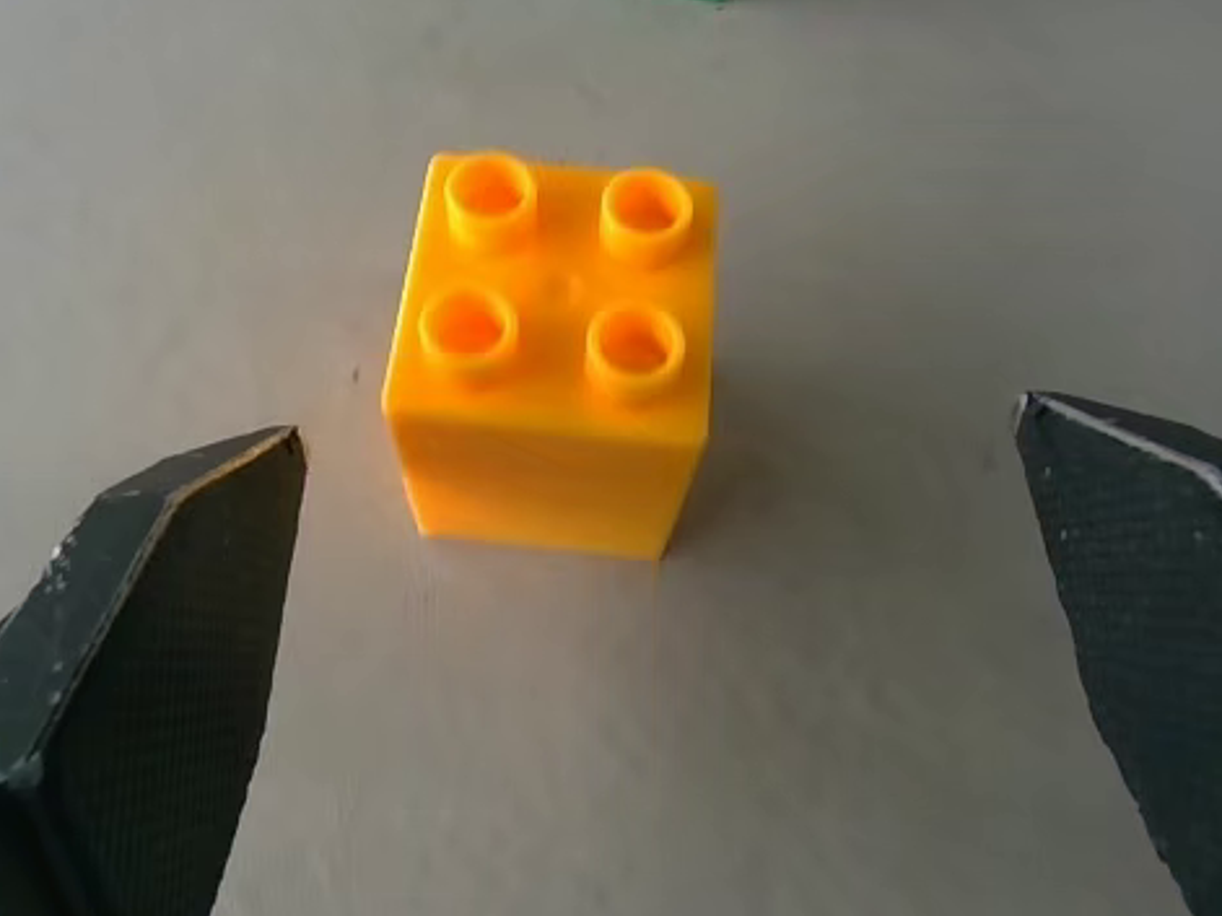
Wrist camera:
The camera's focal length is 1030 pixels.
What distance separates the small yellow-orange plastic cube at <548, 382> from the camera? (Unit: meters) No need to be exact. 0.10 meters
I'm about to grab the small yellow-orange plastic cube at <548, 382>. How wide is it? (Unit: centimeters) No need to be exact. 3 centimeters
